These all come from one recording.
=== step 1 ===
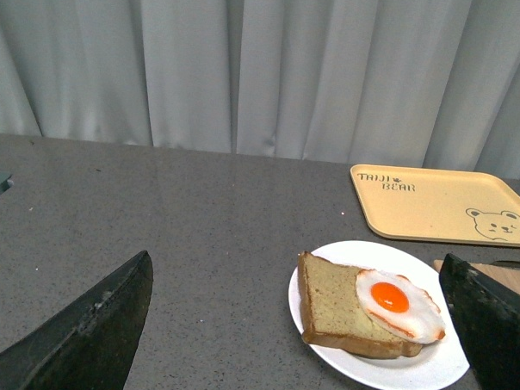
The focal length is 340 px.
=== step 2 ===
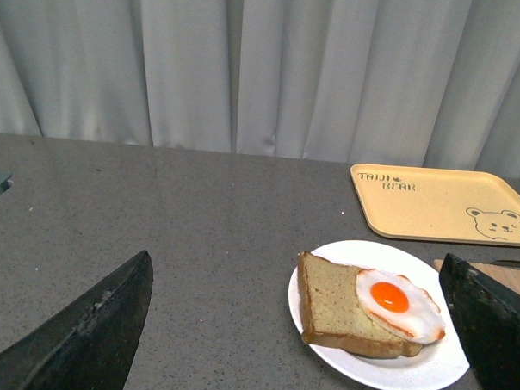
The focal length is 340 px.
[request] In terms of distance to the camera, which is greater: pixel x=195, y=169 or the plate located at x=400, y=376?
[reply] The more distant is pixel x=195, y=169.
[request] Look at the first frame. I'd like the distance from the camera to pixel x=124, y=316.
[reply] Approximately 8.0 cm.
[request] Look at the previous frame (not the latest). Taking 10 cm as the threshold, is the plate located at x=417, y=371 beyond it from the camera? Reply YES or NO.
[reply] YES
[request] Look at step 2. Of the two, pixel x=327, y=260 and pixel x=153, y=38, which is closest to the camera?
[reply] It's pixel x=327, y=260.
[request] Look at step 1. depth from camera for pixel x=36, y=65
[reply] About 69.0 cm.
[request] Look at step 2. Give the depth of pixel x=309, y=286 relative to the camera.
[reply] Estimated at 37.6 cm.
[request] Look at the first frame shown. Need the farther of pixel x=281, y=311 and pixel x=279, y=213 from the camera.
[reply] Pixel x=279, y=213 sits farther back.
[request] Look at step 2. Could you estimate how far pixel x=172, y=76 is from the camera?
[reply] Depth: 66.3 cm.
